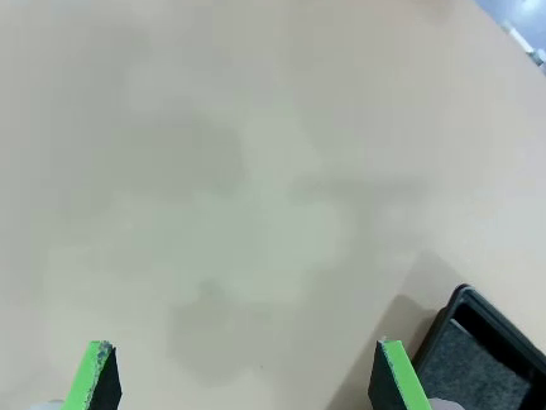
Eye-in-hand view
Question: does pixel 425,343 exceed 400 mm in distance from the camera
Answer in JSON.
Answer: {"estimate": false}

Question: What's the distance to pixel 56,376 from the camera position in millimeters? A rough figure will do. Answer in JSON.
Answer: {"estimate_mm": 220}

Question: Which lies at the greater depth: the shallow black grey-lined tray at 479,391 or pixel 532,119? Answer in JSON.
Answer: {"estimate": "pixel 532,119"}

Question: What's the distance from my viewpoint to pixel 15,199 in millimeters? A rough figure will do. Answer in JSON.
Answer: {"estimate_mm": 232}

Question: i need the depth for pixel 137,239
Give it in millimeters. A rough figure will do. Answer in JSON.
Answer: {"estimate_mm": 246}

